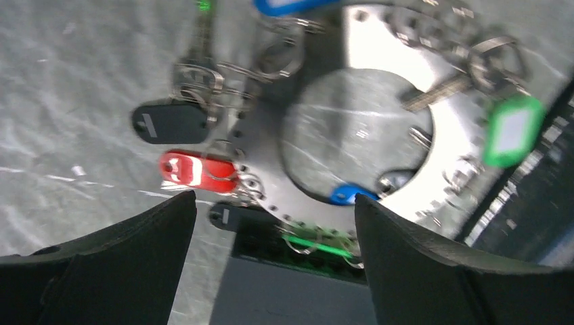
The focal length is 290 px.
1. Sorting the red tag at (182, 165) and the thin key at (457, 84) by pixel x in descending order, which comes first, the red tag at (182, 165) or the thin key at (457, 84)?
the thin key
2. The arm sets a ruler down so it separates the blue tag at (345, 192) from the thin key at (457, 84). Which side of the ruler is the blue tag at (345, 192) on in the image, right or left?
left
3. If a banner gradually covered the image from the top down, which of the green tag at (519, 113) or the red tag at (182, 165) would be hidden first?
the green tag
4. A gripper sweeps horizontally across the image from the right edge to the left edge. Which does it pass first, the blue tag at (345, 192) or the green tag at (519, 113)?
the green tag
5. From which side should air be blown at the red tag at (182, 165) to move it away from the photo's middle, left or right?
right
